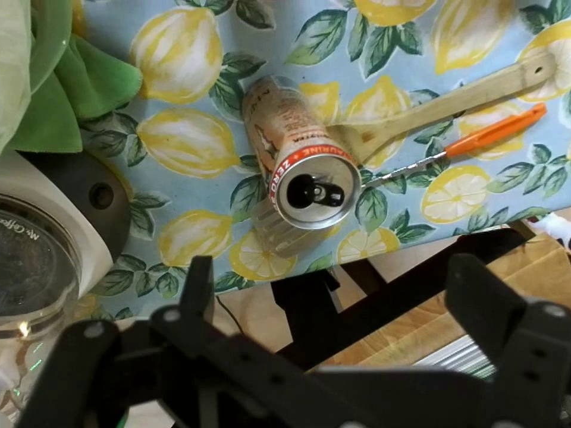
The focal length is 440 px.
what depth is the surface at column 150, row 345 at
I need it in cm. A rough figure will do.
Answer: 11 centimeters
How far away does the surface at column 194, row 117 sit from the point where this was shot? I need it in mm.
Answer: 378 millimeters
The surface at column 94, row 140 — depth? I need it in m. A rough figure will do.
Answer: 0.37 meters
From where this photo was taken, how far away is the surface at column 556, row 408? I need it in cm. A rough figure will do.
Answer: 8 centimeters
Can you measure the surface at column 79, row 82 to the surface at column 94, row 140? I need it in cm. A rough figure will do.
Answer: 6 centimeters
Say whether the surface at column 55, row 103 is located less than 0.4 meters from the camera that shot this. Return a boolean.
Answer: true
